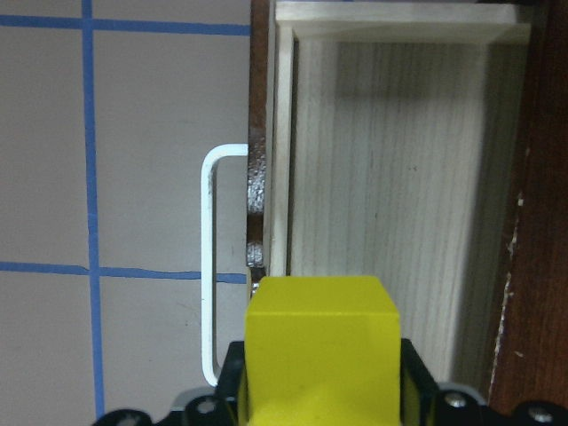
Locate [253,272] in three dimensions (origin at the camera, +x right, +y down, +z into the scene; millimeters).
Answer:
(-15, 27, 192)

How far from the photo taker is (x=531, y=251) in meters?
0.184

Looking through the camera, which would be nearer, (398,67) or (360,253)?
(398,67)

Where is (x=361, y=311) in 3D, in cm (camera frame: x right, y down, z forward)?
(2.4, 3.1, 13.3)

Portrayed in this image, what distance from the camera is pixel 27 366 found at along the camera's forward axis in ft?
1.383

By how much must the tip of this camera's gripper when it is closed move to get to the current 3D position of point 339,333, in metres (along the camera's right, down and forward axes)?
(0.005, -0.020, -0.029)

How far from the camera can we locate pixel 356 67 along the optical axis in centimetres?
24.8

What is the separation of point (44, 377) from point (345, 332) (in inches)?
16.48

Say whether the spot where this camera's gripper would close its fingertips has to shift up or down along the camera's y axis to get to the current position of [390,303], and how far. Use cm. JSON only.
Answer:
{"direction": "up", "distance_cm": 2.7}

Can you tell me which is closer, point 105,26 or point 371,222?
point 371,222

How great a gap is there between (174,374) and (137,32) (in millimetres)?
334

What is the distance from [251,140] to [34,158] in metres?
0.298

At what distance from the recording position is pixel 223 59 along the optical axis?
1.213 ft

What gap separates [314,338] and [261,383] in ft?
0.076

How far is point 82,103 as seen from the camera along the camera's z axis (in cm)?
37.4

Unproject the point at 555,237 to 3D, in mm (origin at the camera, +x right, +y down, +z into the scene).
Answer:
(120, 10, 183)

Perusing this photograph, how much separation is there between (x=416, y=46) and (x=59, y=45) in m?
0.308

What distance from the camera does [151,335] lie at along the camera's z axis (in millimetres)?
417

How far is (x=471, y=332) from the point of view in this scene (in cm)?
27.5

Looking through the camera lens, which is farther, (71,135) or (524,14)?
(71,135)

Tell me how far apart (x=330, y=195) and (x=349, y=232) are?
1.08 inches

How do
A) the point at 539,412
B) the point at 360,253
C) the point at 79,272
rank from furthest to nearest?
1. the point at 79,272
2. the point at 360,253
3. the point at 539,412

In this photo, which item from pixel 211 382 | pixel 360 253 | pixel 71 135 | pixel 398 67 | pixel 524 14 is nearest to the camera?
pixel 524 14

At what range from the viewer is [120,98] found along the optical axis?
1.227ft

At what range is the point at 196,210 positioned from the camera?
395mm

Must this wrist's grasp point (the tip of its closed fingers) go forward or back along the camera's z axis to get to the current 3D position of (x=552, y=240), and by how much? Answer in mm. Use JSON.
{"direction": "forward", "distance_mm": 23}

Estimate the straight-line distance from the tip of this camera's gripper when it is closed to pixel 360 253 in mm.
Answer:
119
